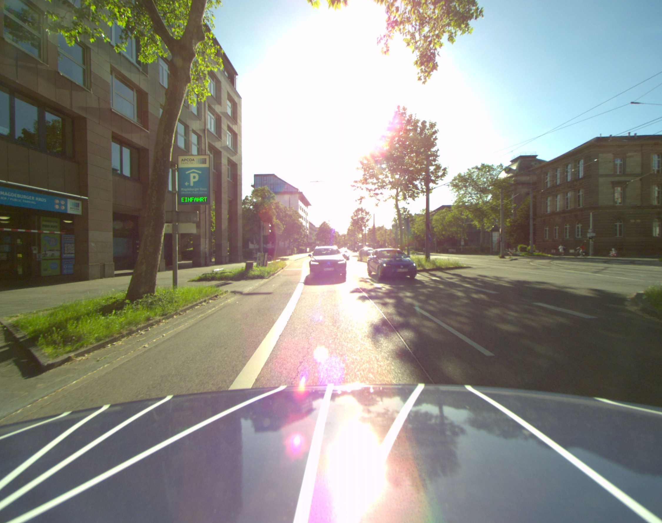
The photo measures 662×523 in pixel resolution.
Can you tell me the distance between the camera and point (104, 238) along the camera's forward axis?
501 inches

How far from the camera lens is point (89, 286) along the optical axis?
11247 millimetres

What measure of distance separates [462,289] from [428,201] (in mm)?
9980

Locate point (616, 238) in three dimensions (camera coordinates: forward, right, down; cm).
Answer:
(3937, 4198, -343)

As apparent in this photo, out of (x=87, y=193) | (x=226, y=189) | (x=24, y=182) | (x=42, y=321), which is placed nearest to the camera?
(x=42, y=321)

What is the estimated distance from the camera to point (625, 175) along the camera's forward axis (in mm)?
38828

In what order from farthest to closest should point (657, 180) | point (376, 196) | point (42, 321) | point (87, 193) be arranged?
1. point (657, 180)
2. point (376, 196)
3. point (87, 193)
4. point (42, 321)

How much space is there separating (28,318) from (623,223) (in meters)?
60.5

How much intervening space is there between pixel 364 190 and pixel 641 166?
44.7 m

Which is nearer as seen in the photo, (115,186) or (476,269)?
(115,186)

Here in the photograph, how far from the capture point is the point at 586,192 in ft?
131

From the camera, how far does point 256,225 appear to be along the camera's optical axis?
120 feet

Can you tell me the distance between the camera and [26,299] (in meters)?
8.51

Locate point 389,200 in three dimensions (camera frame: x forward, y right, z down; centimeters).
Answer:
(2309, 503, -532)

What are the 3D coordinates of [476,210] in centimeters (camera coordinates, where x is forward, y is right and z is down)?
(4682, 2550, -901)

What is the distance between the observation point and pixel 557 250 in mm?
41907

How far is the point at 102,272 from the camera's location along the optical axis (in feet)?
41.5

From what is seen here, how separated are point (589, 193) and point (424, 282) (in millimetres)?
45324

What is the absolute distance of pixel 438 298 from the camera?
8.58m

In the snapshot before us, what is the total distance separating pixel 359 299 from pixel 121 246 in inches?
671

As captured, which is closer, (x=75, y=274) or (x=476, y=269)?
(x=75, y=274)

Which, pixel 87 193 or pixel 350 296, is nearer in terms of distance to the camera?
pixel 350 296

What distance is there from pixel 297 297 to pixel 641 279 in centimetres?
1483
